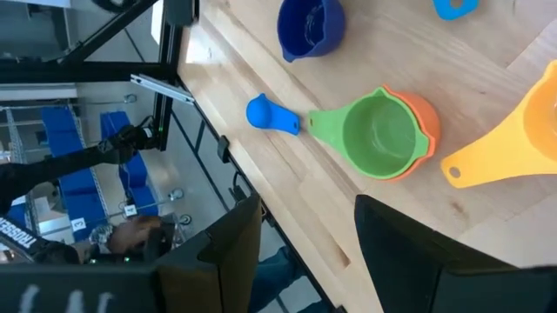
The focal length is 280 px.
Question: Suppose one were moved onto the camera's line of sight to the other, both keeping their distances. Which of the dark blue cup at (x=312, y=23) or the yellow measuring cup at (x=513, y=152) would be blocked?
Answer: The dark blue cup.

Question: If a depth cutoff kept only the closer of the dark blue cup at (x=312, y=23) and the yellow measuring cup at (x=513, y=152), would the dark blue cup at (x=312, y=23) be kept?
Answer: No.

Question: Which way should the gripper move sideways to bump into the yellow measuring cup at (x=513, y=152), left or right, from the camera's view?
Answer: Right.

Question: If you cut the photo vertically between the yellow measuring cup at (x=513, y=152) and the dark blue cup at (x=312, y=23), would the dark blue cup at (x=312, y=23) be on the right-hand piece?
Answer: No.

